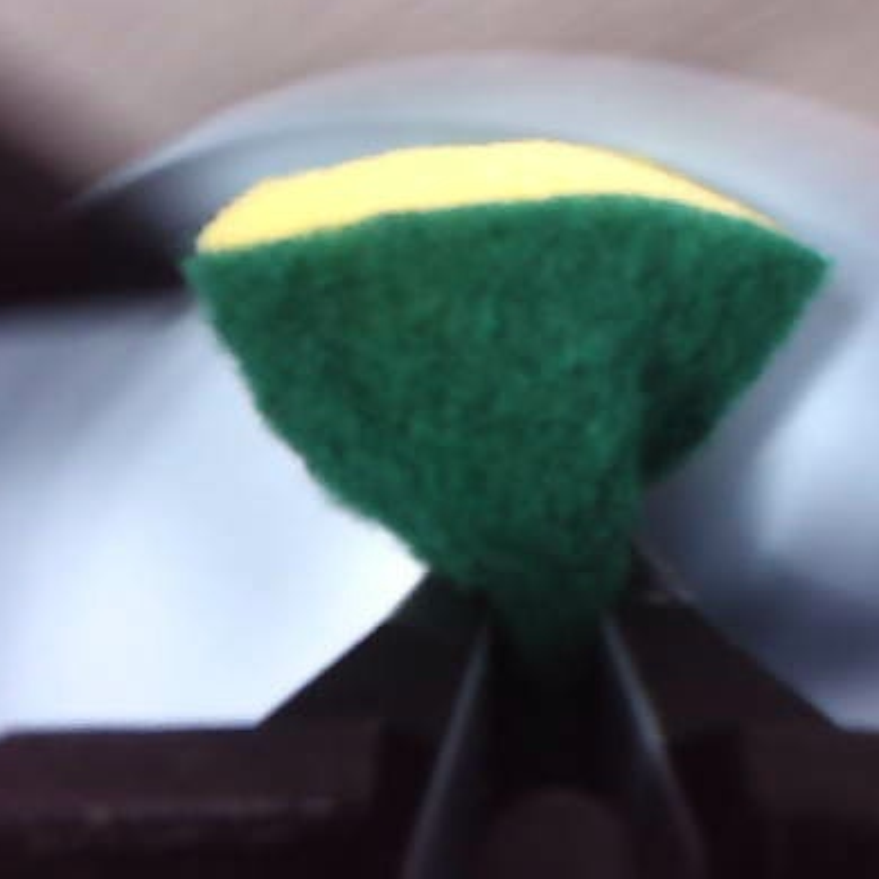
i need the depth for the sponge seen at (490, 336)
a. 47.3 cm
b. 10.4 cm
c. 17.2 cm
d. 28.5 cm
b. 10.4 cm

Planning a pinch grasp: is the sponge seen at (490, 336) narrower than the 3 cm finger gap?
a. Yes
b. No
b. No

